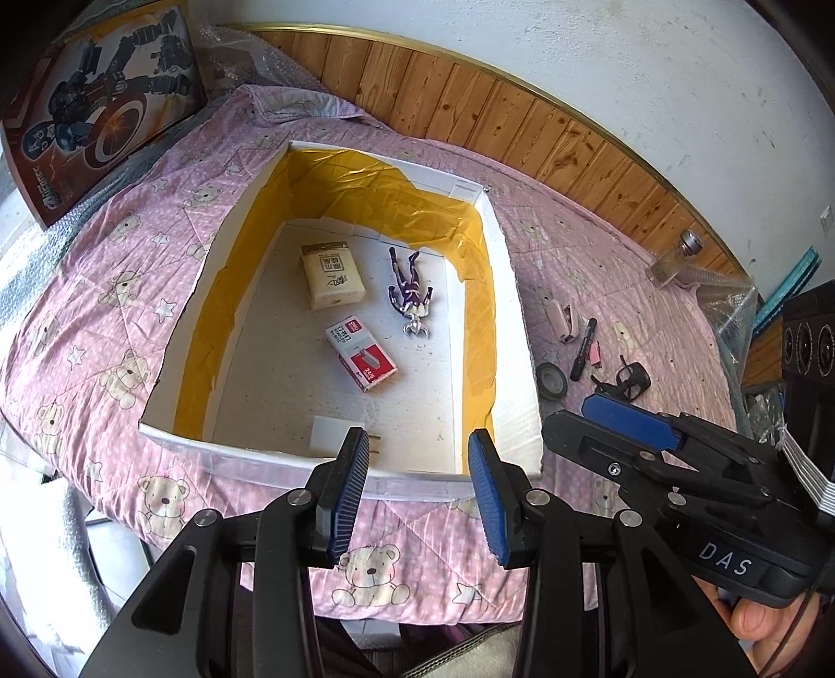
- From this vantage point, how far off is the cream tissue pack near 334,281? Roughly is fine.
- 31 cm
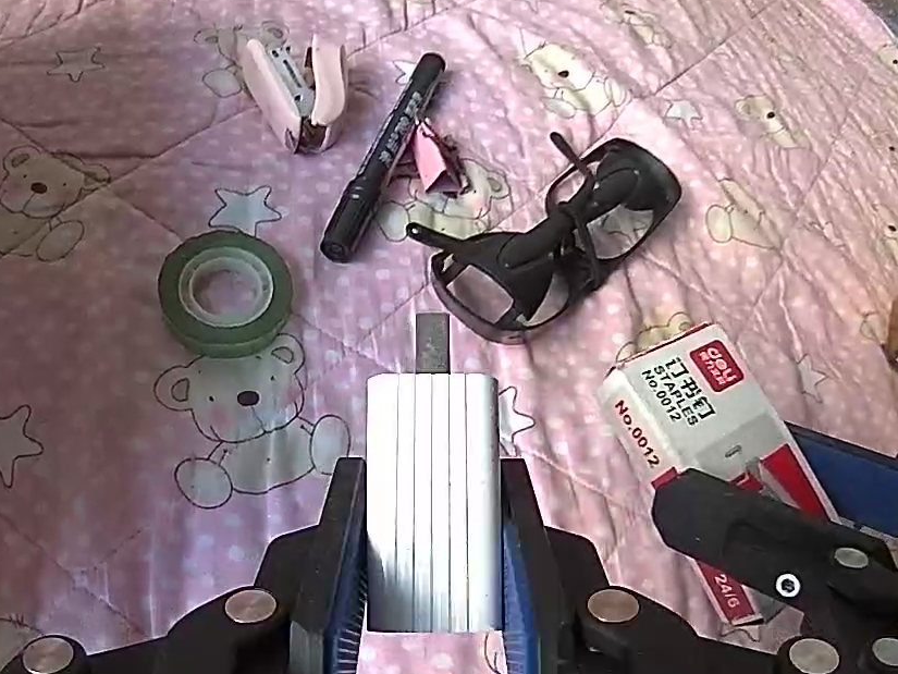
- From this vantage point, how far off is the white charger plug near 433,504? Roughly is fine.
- 10 cm
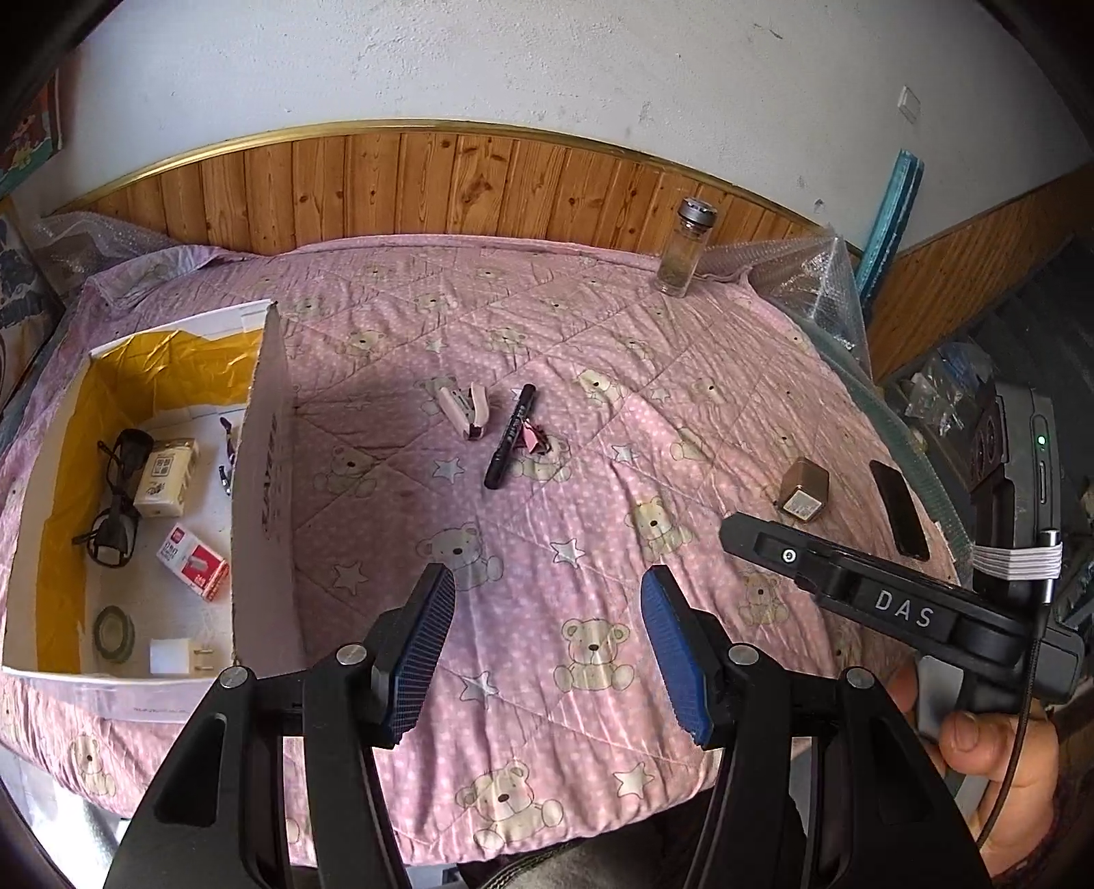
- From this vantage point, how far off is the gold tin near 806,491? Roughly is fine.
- 39 cm
